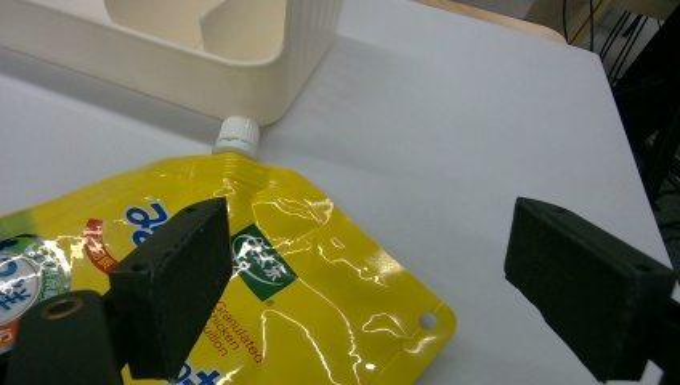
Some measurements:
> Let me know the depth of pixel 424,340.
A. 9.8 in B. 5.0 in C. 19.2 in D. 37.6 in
B
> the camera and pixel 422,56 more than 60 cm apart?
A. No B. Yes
A
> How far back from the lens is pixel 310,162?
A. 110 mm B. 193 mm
B
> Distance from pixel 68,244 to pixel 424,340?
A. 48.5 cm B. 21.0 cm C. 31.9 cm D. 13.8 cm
D
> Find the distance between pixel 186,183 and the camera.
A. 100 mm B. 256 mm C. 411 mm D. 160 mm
D
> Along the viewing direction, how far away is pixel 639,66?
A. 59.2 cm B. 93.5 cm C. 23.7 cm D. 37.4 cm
B
